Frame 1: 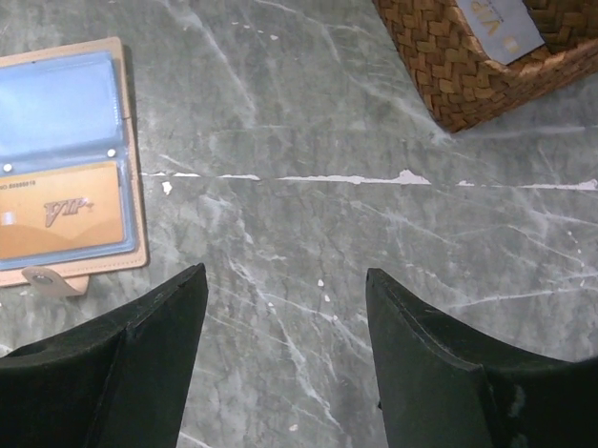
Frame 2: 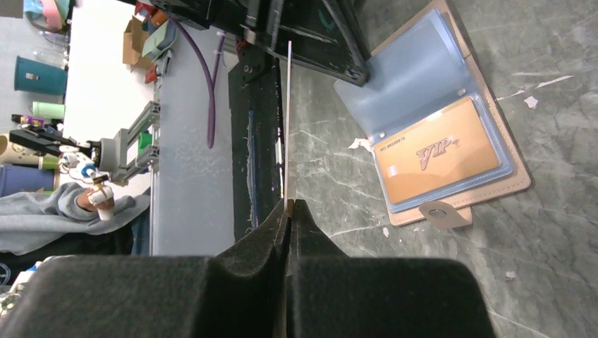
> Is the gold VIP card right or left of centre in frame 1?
left
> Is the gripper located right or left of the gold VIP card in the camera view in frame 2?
left
